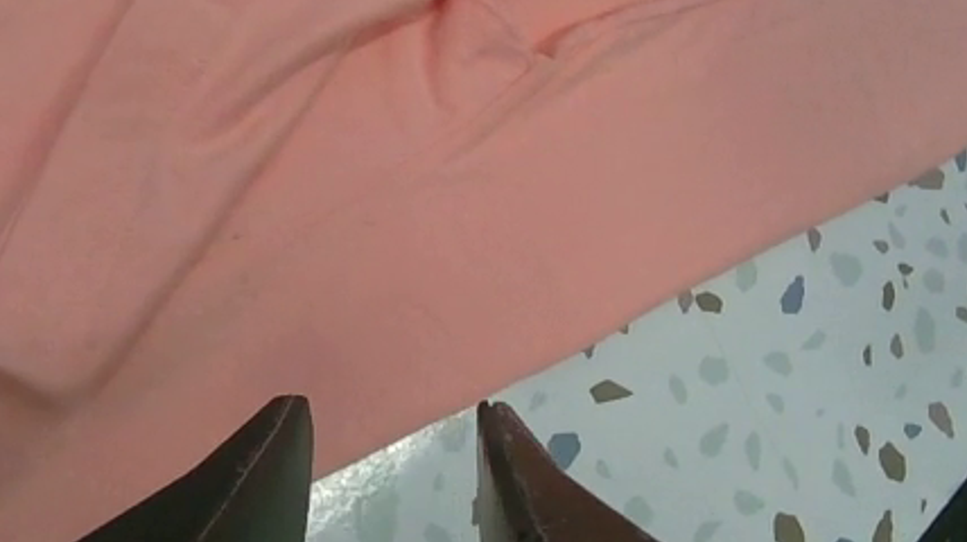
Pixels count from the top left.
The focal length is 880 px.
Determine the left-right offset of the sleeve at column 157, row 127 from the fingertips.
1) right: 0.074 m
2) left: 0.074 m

2)

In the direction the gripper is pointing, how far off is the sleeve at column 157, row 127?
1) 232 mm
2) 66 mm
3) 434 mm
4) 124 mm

4)

